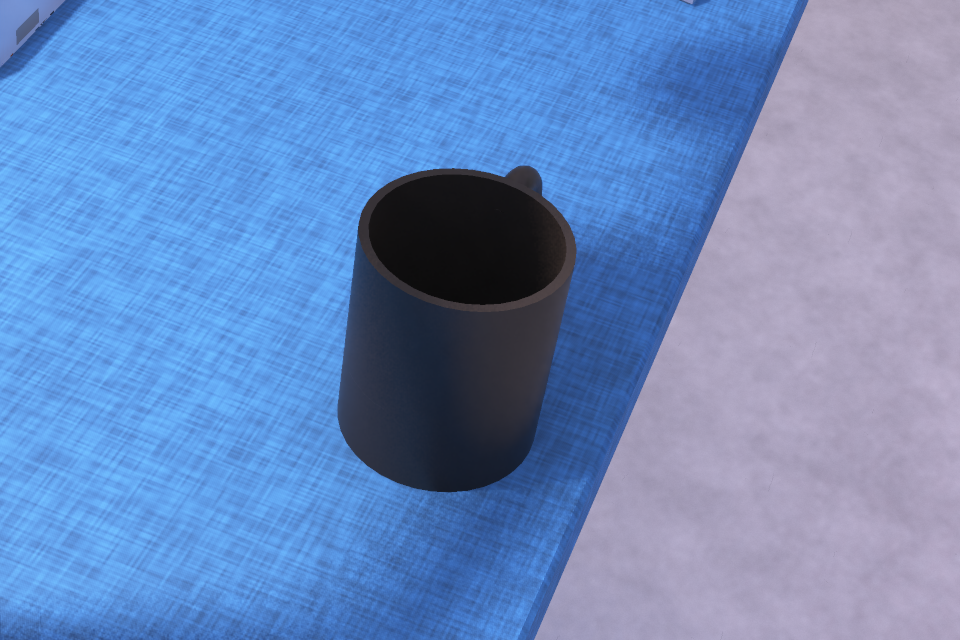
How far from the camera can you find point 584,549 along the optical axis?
1.329m

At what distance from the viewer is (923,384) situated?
152.5 centimetres

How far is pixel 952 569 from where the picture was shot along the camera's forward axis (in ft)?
4.484

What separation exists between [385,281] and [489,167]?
180 mm

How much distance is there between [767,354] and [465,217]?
1.027 metres

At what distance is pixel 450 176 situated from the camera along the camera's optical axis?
523 millimetres

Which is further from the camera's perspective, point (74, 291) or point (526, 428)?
point (74, 291)

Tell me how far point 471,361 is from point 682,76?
0.270 meters

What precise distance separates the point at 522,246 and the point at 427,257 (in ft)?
0.106

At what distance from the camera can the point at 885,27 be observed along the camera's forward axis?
196.7 cm

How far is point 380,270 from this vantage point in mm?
486

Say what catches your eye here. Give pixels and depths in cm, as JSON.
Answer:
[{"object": "mug", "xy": [441, 358], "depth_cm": 49.1}]

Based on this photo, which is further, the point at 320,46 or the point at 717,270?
the point at 717,270

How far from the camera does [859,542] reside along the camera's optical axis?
54.10 inches

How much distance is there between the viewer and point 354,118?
0.666 metres

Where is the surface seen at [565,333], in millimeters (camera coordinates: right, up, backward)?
(30, -5, -592)

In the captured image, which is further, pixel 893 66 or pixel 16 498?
pixel 893 66

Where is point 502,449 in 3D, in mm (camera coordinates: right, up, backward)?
(7, -40, -526)
